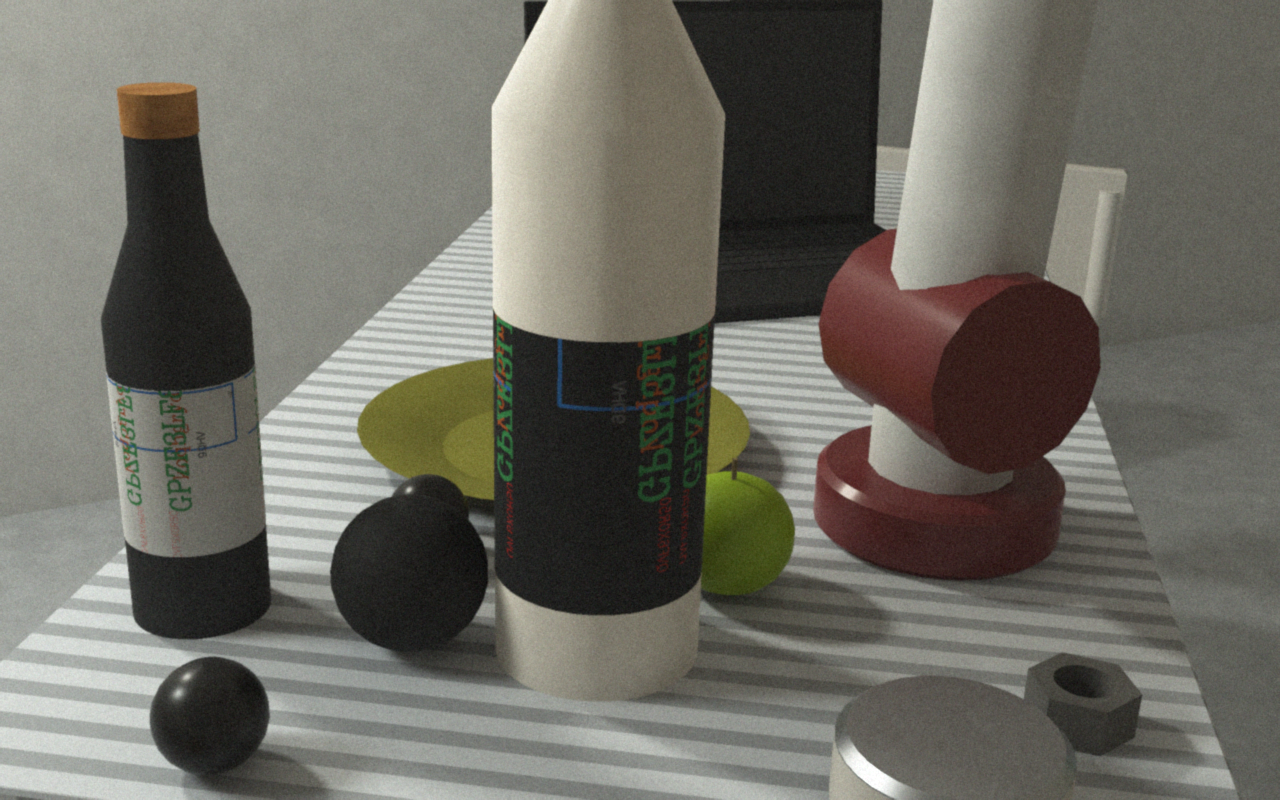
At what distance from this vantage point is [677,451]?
567mm

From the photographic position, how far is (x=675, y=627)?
598 mm

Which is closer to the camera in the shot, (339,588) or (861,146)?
(339,588)

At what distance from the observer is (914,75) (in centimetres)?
341.8

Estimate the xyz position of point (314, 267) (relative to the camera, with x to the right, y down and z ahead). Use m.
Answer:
(-0.656, -0.267, 2.938)

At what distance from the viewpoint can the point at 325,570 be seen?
0.691 meters

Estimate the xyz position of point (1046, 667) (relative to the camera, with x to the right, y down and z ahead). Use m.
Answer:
(0.165, 0.108, 0.590)

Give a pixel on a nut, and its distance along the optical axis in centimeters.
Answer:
(1086, 701), 56.8 centimeters

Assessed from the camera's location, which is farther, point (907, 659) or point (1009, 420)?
point (1009, 420)

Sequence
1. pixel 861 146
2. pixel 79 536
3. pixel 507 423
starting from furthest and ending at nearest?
pixel 79 536
pixel 861 146
pixel 507 423

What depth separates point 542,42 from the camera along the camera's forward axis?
1.719 ft

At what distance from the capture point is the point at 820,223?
1.287m

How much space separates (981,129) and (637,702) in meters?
0.294

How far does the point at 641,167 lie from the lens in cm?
51.6

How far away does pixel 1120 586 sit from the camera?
700mm

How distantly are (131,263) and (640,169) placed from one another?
0.215m

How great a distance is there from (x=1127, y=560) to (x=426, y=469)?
0.362m

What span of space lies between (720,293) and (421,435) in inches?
13.16
